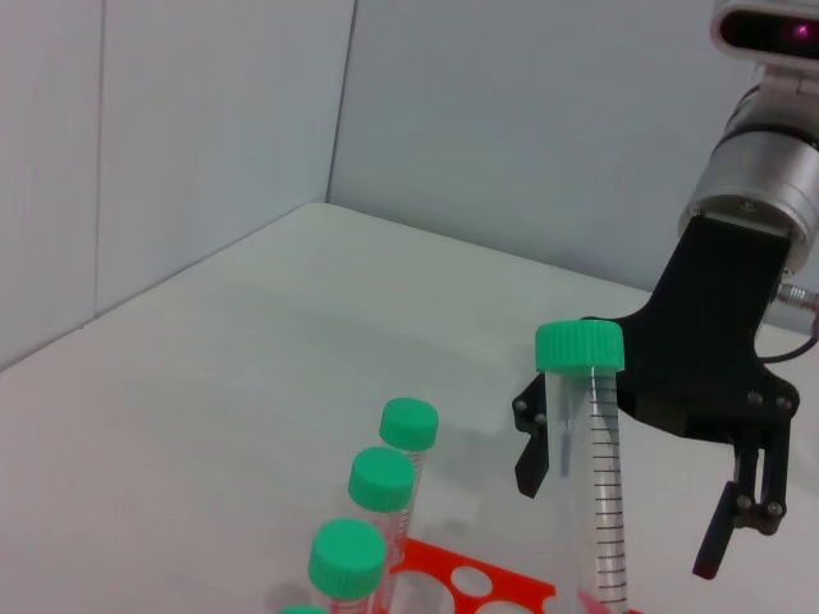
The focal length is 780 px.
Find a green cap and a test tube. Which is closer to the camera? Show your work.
Green cap: pixel (348, 555), depth ~ 21.2 cm
Test tube: pixel (411, 421), depth ~ 27.8 cm
Depths: 21.2 < 27.8
Answer: green cap
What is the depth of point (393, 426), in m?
0.278
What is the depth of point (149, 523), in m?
0.373
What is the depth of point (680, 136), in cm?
73.1
